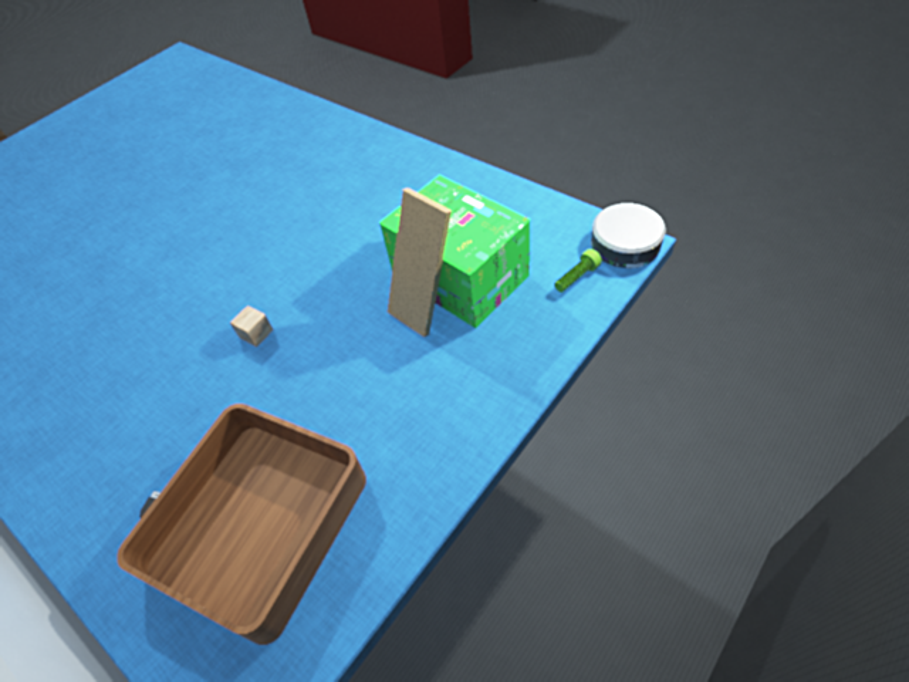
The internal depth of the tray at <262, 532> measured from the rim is 4.2 cm.
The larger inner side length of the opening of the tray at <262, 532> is 16.5 cm.
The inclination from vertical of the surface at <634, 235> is 90 degrees.
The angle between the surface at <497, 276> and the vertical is 0 degrees.
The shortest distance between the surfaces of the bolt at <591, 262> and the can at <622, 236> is 0.8 cm.
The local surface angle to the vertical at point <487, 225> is 90 degrees.
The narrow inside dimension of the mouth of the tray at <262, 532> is 14.5 cm.
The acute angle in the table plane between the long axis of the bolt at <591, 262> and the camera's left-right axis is 43 degrees.
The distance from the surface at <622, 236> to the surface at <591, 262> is 4.7 cm.
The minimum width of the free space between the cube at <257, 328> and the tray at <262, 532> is 10.7 cm.
